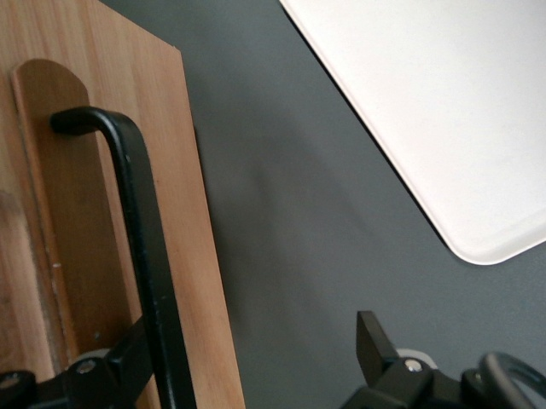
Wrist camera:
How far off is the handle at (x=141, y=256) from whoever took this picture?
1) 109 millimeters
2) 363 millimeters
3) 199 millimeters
1) 109 millimeters
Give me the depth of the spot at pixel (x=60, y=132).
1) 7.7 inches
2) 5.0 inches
2) 5.0 inches
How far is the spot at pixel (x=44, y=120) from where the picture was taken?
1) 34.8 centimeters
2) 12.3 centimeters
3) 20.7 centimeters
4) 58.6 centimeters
2) 12.3 centimeters
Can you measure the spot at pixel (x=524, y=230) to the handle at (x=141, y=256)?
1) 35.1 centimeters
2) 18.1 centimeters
1) 35.1 centimeters
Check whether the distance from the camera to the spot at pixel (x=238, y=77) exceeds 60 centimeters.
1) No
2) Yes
1) No
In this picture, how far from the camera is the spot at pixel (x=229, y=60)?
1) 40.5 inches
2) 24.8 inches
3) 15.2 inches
3) 15.2 inches
